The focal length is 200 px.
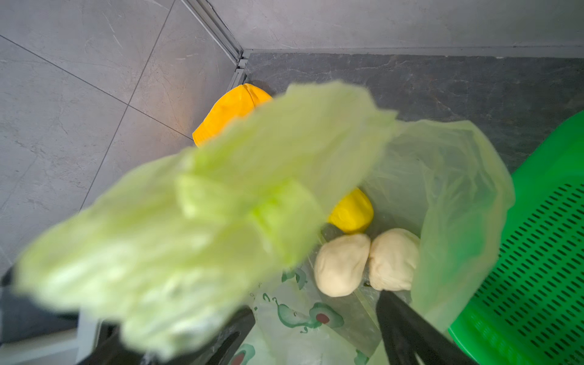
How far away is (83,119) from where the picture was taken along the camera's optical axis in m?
0.40

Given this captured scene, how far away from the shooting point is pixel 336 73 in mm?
422

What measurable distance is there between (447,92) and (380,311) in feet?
1.20

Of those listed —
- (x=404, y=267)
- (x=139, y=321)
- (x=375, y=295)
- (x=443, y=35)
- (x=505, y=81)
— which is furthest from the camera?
(x=443, y=35)

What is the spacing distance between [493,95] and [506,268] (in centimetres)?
22.1

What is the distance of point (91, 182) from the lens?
0.44 metres

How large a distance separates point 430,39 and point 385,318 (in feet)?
1.39

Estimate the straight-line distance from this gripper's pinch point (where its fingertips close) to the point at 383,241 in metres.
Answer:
0.19

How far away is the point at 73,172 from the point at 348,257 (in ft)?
1.77

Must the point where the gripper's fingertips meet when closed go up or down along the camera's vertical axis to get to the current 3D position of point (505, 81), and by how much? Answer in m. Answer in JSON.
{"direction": "up", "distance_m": 0.185}

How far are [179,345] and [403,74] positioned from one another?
17.48 inches

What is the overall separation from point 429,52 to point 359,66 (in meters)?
0.11

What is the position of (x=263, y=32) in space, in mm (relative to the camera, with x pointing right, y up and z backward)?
(-45, 345, -501)

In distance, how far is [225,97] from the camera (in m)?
0.53

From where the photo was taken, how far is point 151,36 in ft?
1.48

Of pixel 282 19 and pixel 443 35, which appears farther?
pixel 282 19

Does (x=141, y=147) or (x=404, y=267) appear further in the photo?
(x=141, y=147)

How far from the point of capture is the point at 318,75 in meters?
0.44

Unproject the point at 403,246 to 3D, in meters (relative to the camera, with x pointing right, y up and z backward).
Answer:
(0.138, -0.067, -0.232)

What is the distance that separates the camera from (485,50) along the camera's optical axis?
31.1cm

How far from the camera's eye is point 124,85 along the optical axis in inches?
17.23

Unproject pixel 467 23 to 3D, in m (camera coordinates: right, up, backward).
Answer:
(0.269, 0.216, -0.297)

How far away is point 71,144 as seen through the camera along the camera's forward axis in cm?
39.8

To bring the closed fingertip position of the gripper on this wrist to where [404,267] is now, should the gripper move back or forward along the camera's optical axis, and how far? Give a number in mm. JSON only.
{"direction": "forward", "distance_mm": 130}

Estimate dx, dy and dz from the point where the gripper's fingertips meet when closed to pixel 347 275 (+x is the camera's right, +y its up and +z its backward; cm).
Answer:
(7.8, -5.3, -14.9)

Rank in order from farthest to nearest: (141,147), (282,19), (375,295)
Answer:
(141,147), (282,19), (375,295)
